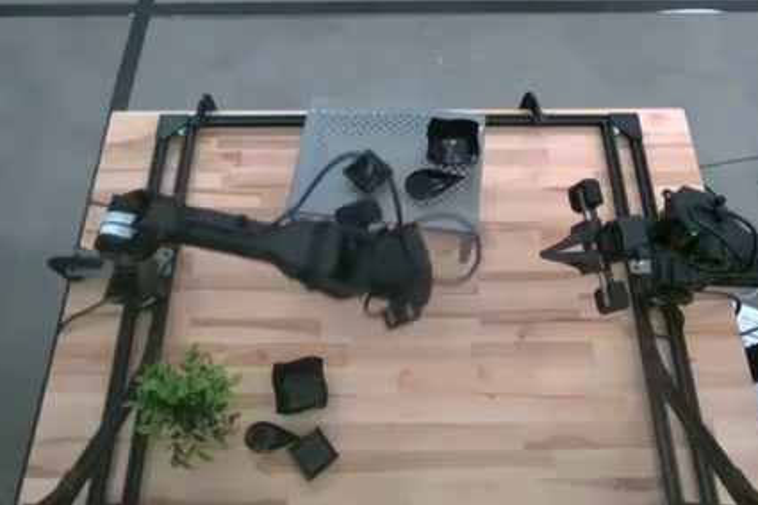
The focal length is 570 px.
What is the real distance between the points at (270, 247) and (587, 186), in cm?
45.3
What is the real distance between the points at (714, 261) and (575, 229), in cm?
19.0
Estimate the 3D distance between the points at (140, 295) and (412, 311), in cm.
45.3
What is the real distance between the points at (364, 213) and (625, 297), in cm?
37.0
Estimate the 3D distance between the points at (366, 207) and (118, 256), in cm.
31.8
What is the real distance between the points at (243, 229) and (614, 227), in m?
0.499
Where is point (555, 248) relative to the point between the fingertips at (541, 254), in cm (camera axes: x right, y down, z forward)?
1.9, -0.8, -0.4
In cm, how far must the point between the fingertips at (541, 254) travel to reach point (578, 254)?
5.1
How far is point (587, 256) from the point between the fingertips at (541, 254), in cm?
6.2
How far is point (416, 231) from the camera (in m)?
0.743
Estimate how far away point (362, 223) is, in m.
0.793
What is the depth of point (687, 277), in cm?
89.5
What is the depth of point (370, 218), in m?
0.788
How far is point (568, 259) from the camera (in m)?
0.791
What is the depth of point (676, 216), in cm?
73.9
